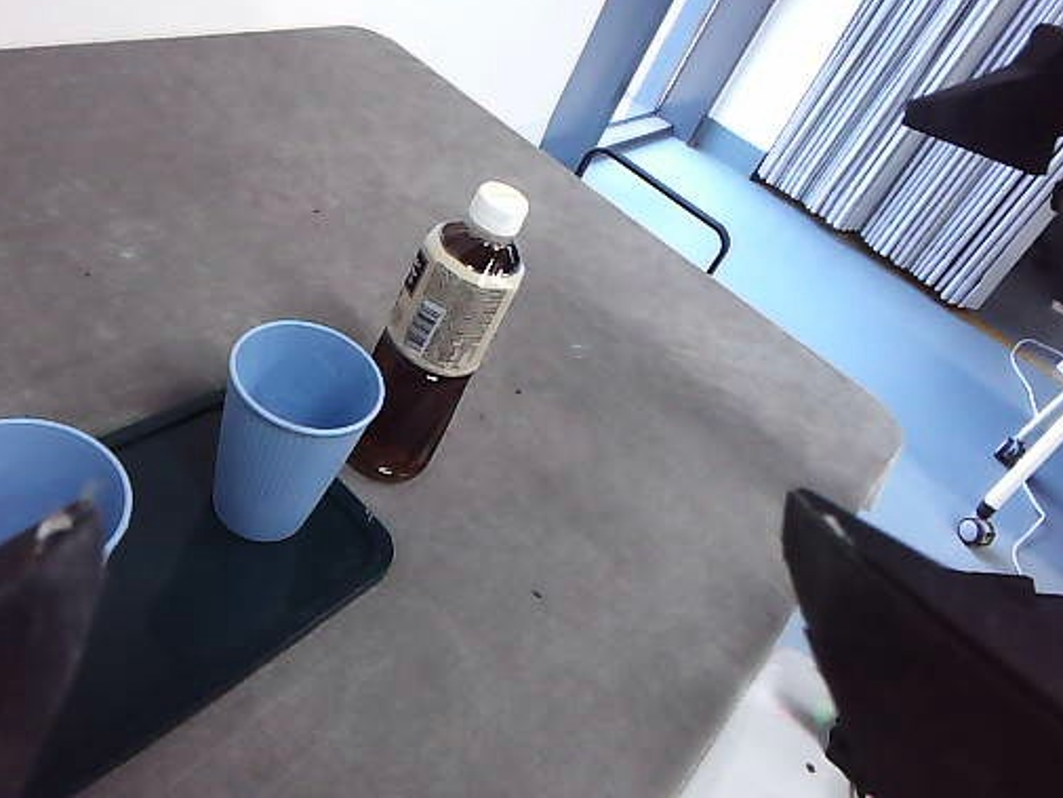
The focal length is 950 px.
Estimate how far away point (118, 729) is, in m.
0.444
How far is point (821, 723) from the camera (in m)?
0.605
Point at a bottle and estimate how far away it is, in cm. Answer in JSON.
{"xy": [464, 276], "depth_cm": 53.3}
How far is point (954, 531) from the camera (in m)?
2.438
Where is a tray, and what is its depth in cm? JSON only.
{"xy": [203, 603], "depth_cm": 51.0}
